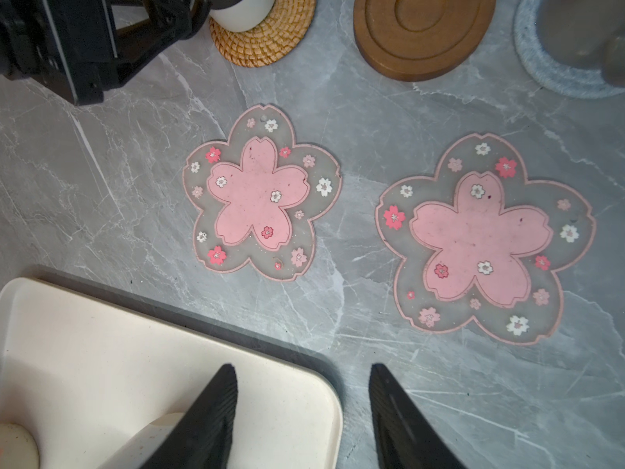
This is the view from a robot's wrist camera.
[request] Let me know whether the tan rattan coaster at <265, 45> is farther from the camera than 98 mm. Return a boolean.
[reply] true
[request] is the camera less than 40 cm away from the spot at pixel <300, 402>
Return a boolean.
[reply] true
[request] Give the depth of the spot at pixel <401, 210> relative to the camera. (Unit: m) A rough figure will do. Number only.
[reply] 0.22
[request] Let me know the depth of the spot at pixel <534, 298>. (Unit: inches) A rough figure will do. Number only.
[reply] 8
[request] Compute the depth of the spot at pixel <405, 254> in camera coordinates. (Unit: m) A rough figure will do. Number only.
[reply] 0.22
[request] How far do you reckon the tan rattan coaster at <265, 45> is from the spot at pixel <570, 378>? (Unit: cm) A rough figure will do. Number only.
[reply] 36
